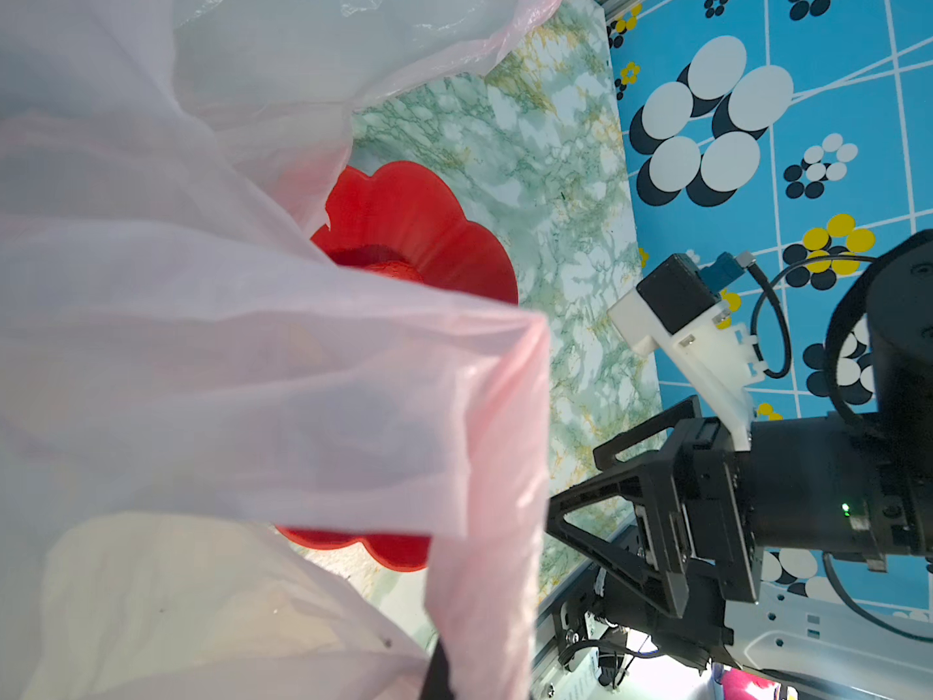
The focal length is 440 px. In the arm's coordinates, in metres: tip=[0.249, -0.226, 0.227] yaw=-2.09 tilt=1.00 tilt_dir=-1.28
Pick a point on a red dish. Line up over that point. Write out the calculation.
Red dish: at (415, 215)
Where the gripper would land: (178, 514)
Offset right in the picture ≈ 0.120 m
Offset up in the picture ≈ 0.193 m
Picture right, in the arm's axes = (cos(yaw), sin(yaw)) = (cos(-2.09), sin(-2.09)) = (-0.496, -0.868)
Picture up, in the arm's axes = (-sin(yaw), cos(yaw)) = (0.868, -0.496)
Move = offset right × picture right + offset up × picture up = 0.120 × (-0.496, -0.868) + 0.193 × (0.868, -0.496) = (0.108, -0.200) m
Goal = tip + move = (0.249, -0.226) + (0.108, -0.200) = (0.357, -0.426) m
Length of the move = √(0.108² + (-0.200)²) = 0.227 m
Lined up before moving (within 0.02 m)? 0.227 ≥ 0.02, so no
